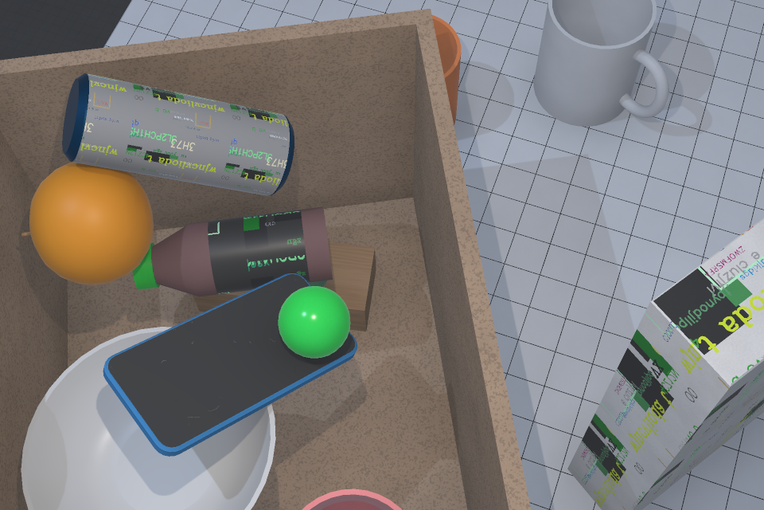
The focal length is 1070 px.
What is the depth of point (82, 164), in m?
0.652
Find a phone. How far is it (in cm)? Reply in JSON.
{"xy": [215, 369], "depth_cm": 62.2}
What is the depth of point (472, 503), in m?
0.712
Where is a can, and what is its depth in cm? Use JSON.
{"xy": [176, 136], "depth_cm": 63.8}
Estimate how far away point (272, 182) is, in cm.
67.3
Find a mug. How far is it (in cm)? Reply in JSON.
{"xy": [594, 71], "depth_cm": 83.2}
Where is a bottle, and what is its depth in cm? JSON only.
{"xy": [239, 253], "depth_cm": 68.9}
